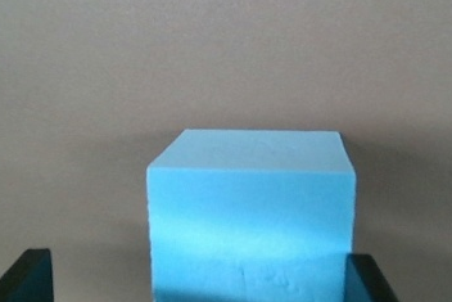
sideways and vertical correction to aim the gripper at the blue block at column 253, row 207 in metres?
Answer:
0.016 right and 0.026 up
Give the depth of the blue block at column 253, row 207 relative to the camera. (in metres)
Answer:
0.142
